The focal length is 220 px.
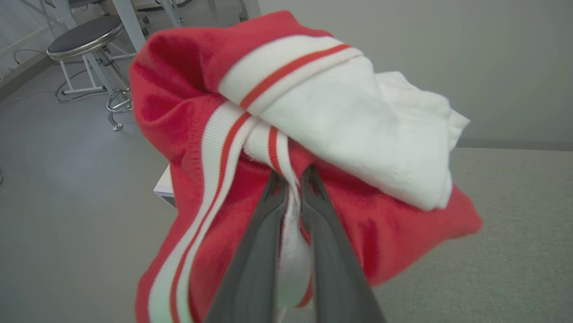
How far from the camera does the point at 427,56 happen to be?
1.421 feet

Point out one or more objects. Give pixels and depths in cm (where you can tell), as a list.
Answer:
- floor [67, 202]: 91.8 cm
- garment [358, 125]

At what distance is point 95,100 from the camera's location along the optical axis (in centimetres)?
145.2

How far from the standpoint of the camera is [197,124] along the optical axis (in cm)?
9.4

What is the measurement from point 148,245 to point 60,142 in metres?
1.022

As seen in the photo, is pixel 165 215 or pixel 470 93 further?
pixel 165 215

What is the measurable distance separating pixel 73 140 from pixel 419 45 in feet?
5.464

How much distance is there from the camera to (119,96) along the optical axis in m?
1.182

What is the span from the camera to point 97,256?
29.12 inches

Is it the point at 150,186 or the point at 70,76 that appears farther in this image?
the point at 70,76

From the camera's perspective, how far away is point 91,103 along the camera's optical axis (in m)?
1.429

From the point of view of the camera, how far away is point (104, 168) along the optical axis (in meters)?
1.016

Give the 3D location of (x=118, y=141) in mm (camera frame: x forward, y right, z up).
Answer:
(1123, -873, 65)

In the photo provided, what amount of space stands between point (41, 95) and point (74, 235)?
1644 millimetres

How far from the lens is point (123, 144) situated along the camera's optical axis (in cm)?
110.3

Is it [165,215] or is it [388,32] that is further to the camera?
[165,215]

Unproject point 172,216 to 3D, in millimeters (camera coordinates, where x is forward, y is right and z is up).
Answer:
(802, -418, -229)

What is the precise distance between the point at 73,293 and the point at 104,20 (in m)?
1.041
